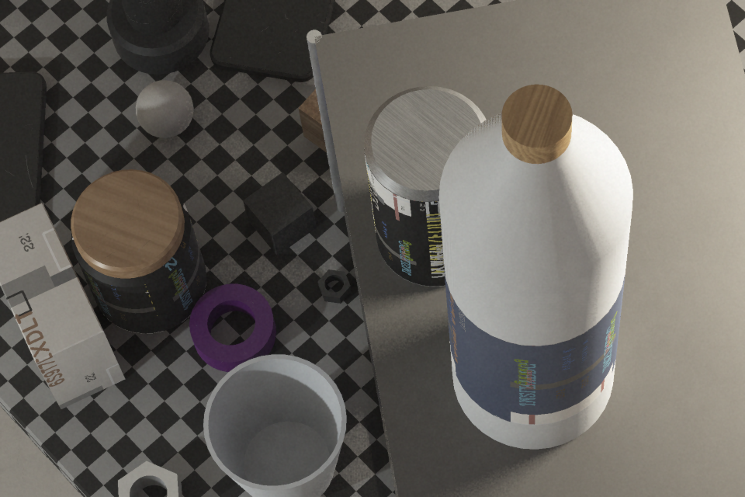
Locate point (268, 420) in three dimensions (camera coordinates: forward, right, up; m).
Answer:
(1.493, -0.068, -0.112)

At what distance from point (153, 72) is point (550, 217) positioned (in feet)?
2.16

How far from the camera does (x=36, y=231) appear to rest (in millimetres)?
1471

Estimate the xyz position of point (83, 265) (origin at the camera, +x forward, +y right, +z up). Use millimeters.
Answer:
(1460, -184, -11)

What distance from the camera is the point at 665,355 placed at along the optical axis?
1.25 meters

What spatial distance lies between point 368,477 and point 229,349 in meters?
0.12

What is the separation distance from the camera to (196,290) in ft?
4.97

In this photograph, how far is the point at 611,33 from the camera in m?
1.33

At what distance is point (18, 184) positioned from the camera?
5.166 feet

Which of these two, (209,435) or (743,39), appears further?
(743,39)

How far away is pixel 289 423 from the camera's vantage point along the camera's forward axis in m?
1.50

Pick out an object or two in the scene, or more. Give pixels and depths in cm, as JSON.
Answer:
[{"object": "nut", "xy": [334, 277], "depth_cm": 153.6}, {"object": "ball", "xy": [164, 109], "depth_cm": 155.8}]

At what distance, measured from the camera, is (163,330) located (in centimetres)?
152.6

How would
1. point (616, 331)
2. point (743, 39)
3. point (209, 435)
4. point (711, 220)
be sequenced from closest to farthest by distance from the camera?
point (616, 331) → point (711, 220) → point (209, 435) → point (743, 39)

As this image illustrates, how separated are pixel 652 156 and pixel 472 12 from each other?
0.14 metres

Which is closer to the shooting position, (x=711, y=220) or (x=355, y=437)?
(x=711, y=220)

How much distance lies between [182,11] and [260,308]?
8.86 inches

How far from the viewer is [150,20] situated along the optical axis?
1566mm
